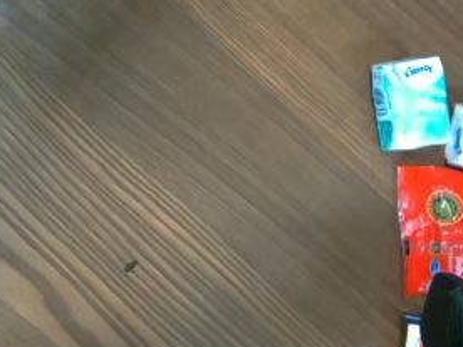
If the teal pack were slid sideways to the nearer side edge of the photo, which edge would it reach, left or right?
right

Suppose the arm on whichever side of the frame is closer handles the teal pack. Is that the left-side arm?
no

